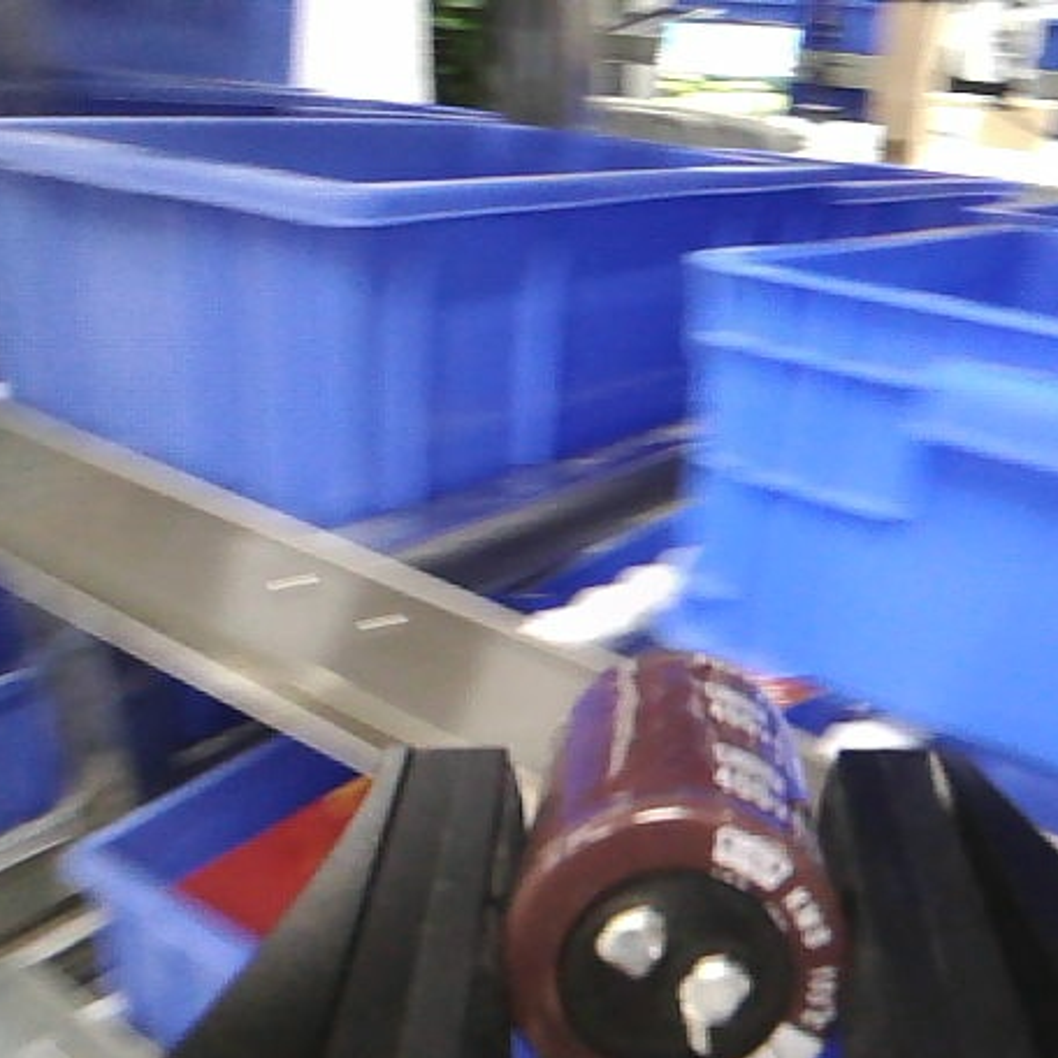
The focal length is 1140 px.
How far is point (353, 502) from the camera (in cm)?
54.2
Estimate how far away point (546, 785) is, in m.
0.121
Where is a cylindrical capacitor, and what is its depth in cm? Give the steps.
Pixel: (676, 929)
Edge pixels: (520, 882), (827, 882)
Span in pixels = 827 - 520 = 307 px
Real span ≈ 2.7 cm
Distance = focal length * real span / span in pixels = 1140 * 2.7 / 307 = 10.0 cm
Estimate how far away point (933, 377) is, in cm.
38.6
